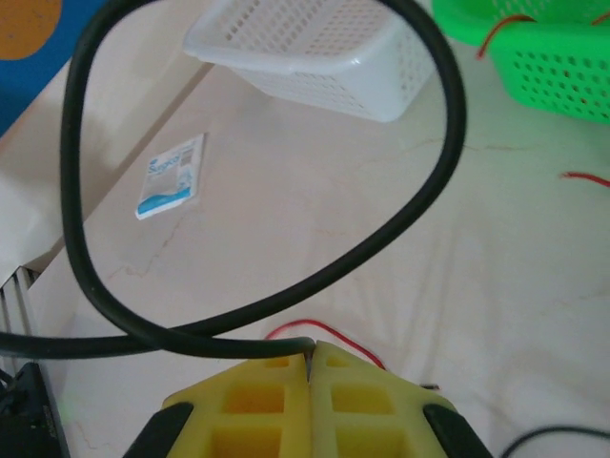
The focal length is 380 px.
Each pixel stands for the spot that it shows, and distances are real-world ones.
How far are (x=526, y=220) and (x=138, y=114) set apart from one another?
57.7 cm

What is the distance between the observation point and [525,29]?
18.2cm

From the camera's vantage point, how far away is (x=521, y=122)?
268 millimetres

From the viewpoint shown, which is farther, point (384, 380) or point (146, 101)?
point (146, 101)

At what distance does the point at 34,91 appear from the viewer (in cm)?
50.4

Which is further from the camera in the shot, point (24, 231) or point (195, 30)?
point (24, 231)

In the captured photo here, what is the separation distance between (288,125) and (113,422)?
1.085 ft

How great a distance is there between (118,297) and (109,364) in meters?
0.075

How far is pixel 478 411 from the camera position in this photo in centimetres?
20.1

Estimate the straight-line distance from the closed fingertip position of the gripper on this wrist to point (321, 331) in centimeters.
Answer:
18.1

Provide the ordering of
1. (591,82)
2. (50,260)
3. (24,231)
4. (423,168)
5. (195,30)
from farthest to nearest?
(50,260), (24,231), (195,30), (423,168), (591,82)

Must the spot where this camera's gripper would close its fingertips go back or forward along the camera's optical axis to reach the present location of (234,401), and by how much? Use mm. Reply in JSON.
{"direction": "back", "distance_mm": 22}

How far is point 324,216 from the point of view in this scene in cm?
32.0

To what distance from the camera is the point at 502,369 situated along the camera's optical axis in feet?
0.670

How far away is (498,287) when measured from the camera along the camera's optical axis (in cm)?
22.5

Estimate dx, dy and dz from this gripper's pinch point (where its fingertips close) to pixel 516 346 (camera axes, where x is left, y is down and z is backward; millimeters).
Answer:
(-117, 32, -112)

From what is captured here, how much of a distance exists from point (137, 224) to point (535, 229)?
0.421 metres

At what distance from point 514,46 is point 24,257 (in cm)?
68.2

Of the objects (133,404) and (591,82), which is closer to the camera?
(591,82)

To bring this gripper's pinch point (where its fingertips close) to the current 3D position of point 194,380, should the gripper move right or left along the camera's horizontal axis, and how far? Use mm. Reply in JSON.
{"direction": "left", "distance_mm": 90}

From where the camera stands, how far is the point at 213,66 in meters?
0.570

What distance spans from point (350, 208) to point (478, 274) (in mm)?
114

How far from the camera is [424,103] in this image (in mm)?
322

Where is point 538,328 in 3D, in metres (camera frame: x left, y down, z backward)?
(-0.130, 0.055, -0.205)

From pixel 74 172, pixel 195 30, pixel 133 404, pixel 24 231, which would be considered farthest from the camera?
pixel 24 231

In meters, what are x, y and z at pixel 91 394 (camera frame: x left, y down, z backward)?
(0.206, 0.161, -0.361)

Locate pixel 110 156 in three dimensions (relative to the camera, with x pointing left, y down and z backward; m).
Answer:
(0.311, -0.118, -0.600)
